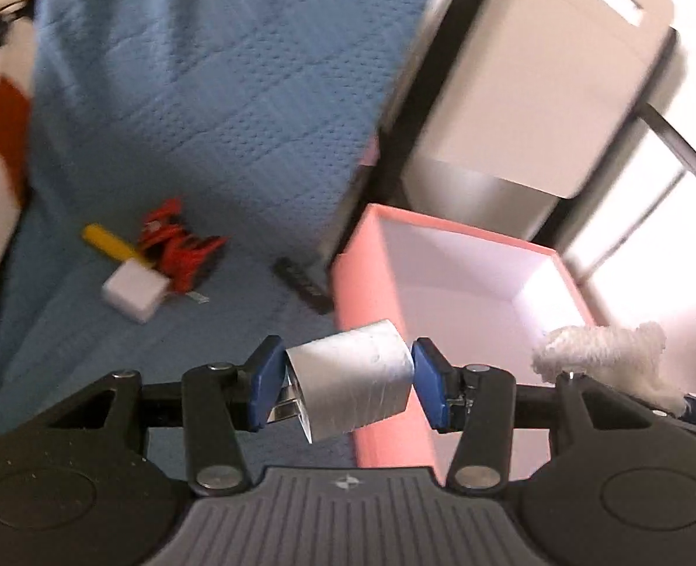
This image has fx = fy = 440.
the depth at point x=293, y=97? It's 40 cm away.
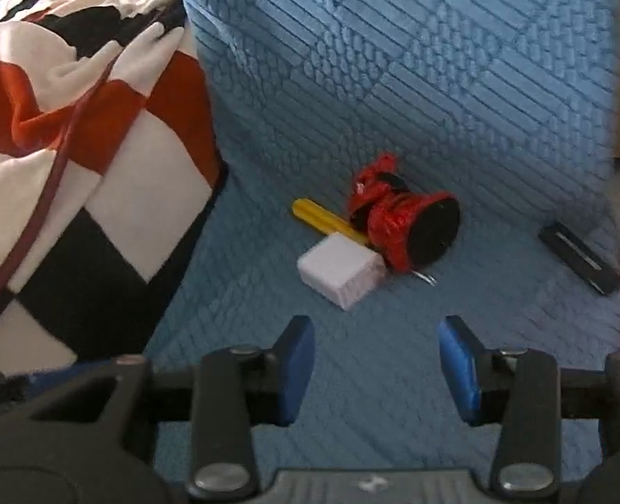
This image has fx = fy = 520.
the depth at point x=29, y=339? It's 37 cm away.
